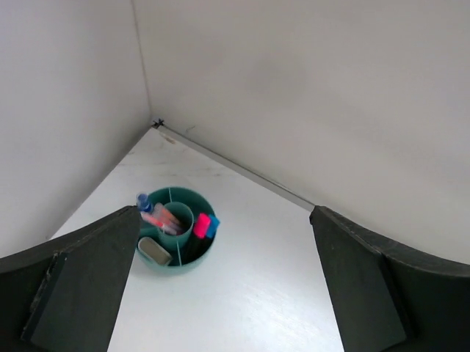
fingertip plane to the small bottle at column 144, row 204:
17 cm
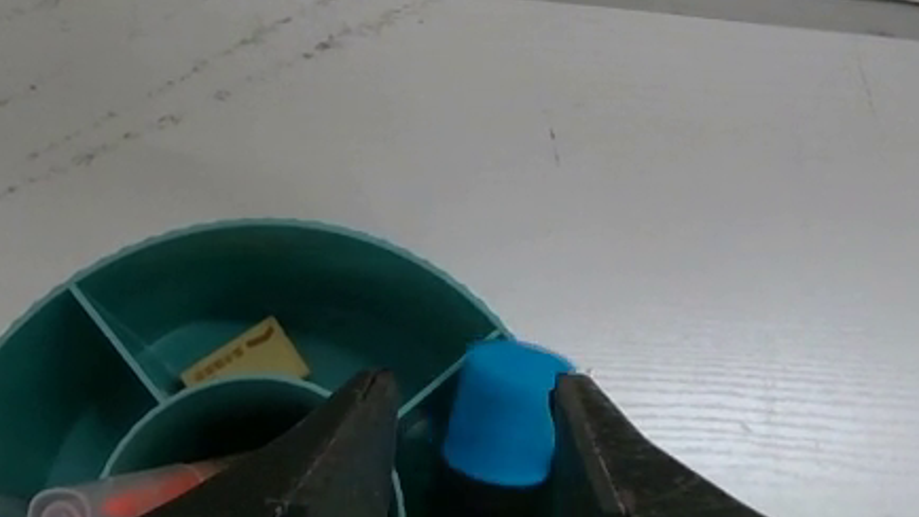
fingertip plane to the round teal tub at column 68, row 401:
4 cm
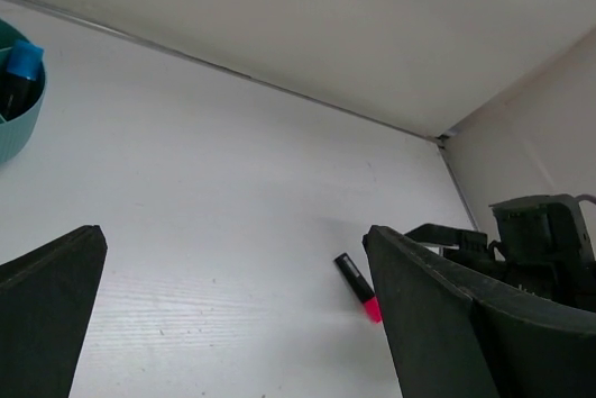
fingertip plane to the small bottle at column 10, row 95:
25 cm
